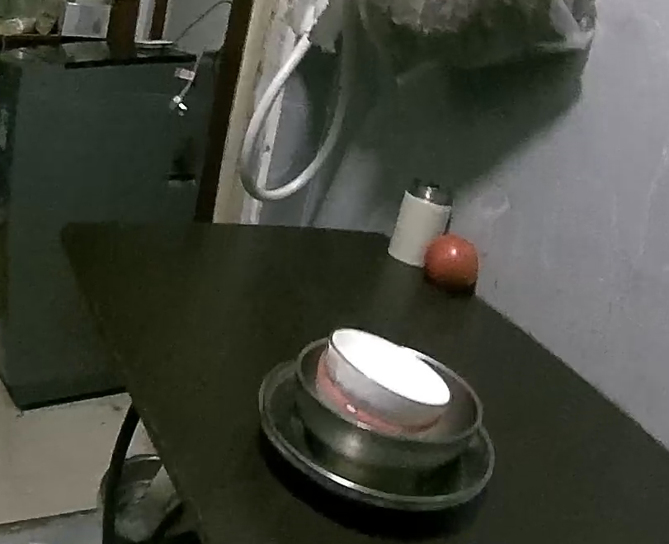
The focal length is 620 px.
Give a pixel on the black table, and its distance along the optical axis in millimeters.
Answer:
[539, 494], 432 millimeters

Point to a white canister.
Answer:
(421, 221)

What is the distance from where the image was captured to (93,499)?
4.051 feet

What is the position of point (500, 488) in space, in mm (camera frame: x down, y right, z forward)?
(154, 126, 425)

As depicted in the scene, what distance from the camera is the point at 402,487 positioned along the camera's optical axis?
35.8 cm

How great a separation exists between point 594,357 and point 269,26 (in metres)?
0.720

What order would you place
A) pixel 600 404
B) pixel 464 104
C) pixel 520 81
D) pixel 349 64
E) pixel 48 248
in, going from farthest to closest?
1. pixel 48 248
2. pixel 349 64
3. pixel 464 104
4. pixel 520 81
5. pixel 600 404

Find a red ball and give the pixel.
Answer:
(451, 261)

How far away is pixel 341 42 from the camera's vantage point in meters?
0.899

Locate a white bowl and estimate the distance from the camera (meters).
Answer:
(390, 385), 0.363 meters

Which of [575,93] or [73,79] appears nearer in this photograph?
[575,93]

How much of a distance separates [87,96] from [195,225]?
2.015 ft

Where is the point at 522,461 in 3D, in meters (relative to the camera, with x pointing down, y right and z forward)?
(0.147, 0.156, 0.467)

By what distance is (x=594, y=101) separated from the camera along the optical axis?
650 mm

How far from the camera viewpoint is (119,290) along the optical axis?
0.558 metres

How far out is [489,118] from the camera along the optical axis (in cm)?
78.5

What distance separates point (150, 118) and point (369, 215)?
0.574 meters

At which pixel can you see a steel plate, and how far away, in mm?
(293,455), 350 mm

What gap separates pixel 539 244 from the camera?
723 mm

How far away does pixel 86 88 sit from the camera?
3.829ft

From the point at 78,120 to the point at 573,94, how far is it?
3.153 ft

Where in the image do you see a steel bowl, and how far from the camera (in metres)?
(464, 423), 0.397 metres

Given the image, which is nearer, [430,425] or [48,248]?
[430,425]
